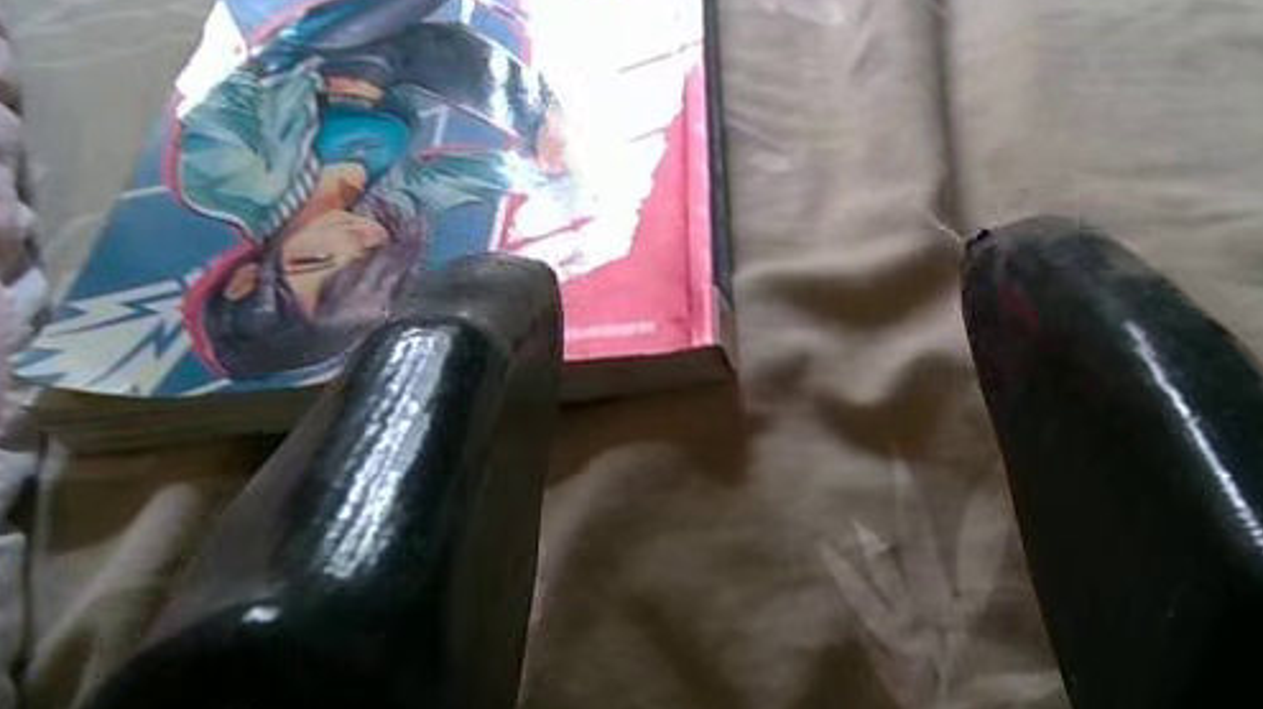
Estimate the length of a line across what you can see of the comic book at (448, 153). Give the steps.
Actual size ≈ 15.1 cm
Opposite edges: (133, 175), (719, 136)
Apparent size = sqrt((719 - 133)^2 + (175 - 136)^2) = 587 px
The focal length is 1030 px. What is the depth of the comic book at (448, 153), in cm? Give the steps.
Distance = focal length * actual size / apparent size = 1030 * 15.1 / 587 = 26.5 cm
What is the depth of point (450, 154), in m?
0.26
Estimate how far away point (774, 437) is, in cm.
21.2
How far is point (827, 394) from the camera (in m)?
0.22
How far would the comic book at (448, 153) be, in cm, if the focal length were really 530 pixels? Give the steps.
Distance = focal length * actual size / apparent size = 530 * 15.1 / 587 = 13.6 cm
